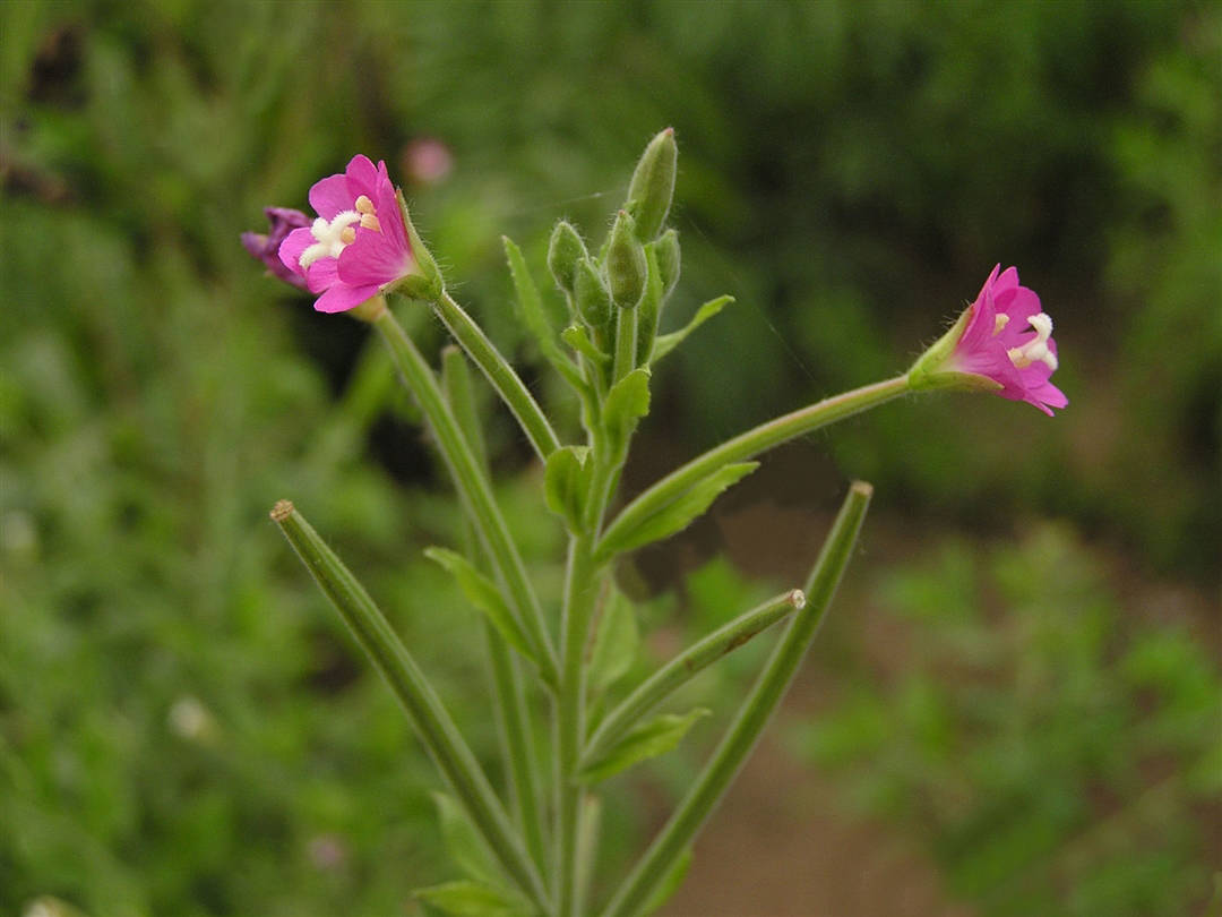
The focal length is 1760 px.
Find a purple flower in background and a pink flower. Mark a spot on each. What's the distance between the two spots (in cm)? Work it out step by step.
Purple flower in background: at (275, 240), depth ≈ 15.9 cm
Pink flower: at (351, 239), depth ≈ 13.4 cm
Gap across the image ≈ 1.1 cm
Depth gap = 15.9 - 13.4 = 2.5 cm
Distance = √(gap across the image² + depth gap²) = √(1.1² + 2.5²) = 2.7 cm
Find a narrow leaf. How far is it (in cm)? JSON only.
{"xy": [674, 513], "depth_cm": 14.3}
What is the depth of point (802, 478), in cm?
17.9
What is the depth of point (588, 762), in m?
0.150
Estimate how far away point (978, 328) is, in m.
0.139
